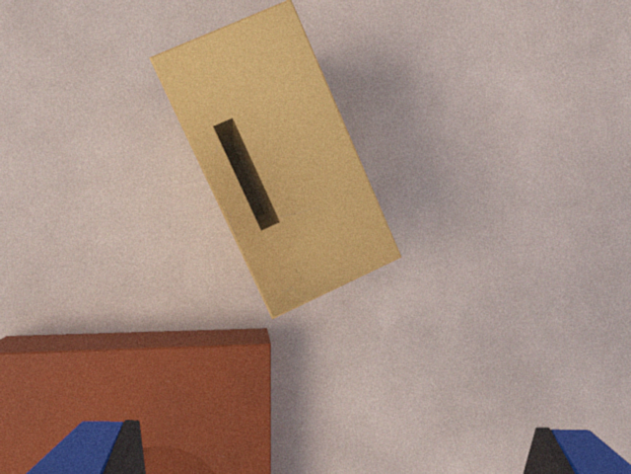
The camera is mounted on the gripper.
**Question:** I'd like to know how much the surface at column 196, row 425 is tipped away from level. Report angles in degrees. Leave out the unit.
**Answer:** 0

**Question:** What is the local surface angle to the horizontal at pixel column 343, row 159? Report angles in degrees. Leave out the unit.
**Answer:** 0

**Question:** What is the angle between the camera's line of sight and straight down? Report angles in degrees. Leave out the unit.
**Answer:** 9

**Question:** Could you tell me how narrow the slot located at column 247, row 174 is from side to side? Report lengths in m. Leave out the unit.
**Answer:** 0.005

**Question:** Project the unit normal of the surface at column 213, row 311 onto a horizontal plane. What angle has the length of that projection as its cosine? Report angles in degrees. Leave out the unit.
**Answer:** 90

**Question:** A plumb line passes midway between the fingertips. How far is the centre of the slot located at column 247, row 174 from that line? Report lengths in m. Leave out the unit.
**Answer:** 0.047

